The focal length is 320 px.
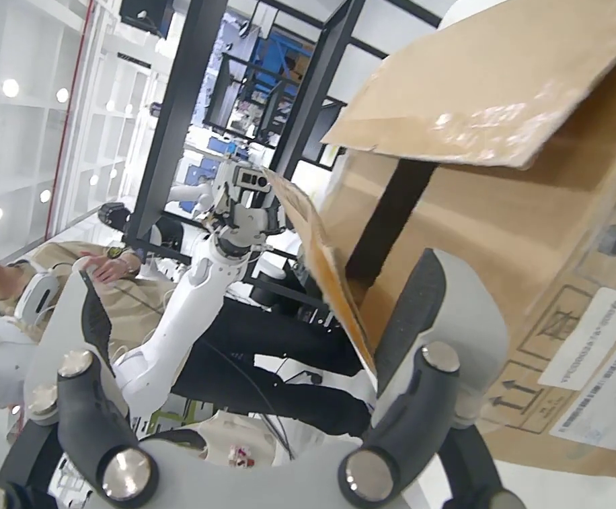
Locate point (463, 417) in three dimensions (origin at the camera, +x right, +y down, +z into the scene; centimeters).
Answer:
(3.6, 3.8, 8.1)

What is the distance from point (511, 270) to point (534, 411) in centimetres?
7.4

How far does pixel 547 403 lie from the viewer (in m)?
0.170

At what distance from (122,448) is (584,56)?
20.5 cm

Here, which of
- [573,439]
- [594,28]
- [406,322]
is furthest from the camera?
[573,439]

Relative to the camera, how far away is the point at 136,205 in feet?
2.527

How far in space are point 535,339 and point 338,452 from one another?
4.92 inches

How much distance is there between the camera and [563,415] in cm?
17.7

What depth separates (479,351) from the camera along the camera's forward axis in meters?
0.081

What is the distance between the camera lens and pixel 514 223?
16.0cm

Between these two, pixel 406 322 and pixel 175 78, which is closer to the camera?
pixel 406 322

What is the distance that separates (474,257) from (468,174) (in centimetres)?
5.2

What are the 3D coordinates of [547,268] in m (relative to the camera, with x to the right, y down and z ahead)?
(0.096, 0.006, 0.141)

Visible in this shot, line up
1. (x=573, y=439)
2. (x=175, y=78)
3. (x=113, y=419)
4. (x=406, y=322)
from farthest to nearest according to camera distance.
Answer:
1. (x=175, y=78)
2. (x=573, y=439)
3. (x=406, y=322)
4. (x=113, y=419)

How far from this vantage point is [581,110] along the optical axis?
0.144m

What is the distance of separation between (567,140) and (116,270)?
108.5 cm

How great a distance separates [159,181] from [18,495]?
2.930 ft

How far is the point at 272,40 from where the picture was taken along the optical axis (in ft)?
10.248

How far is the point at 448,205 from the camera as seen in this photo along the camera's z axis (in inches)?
7.97

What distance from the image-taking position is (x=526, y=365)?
0.156 metres

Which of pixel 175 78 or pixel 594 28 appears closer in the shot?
pixel 594 28

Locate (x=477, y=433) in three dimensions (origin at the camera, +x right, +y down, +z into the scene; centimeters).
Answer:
(4.0, 4.4, 8.4)
